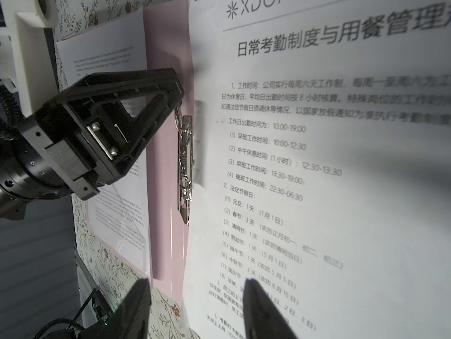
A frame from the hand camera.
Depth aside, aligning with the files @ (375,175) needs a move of 89 mm right and 32 mm up.
